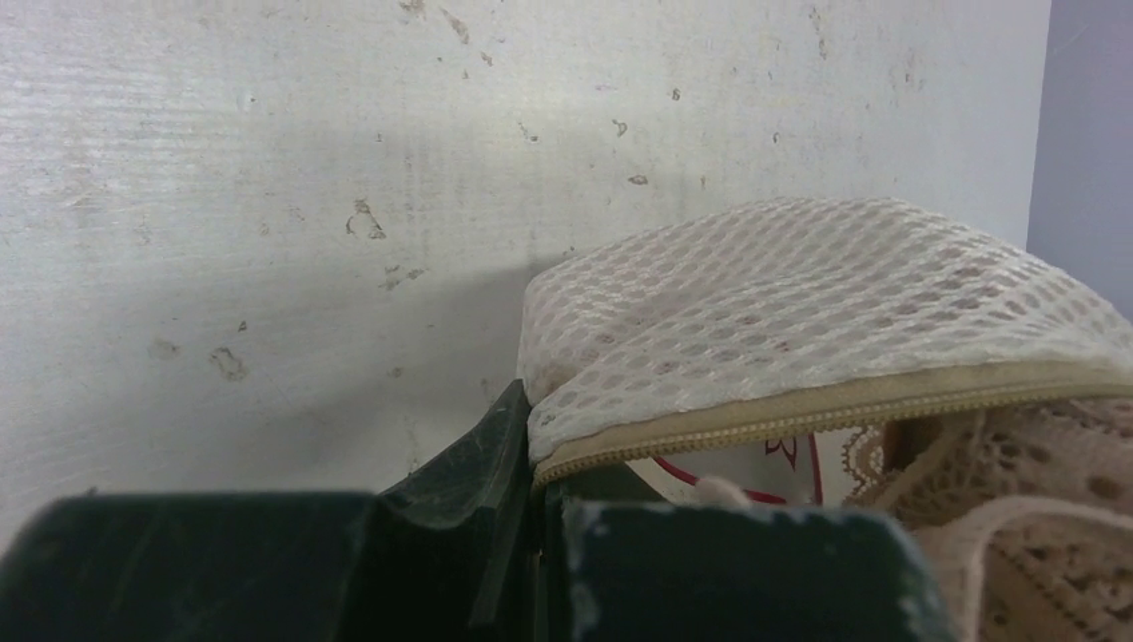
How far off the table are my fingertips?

~2.9 inches

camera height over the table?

~7.6 inches

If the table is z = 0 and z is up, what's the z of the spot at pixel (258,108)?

~0.0 inches

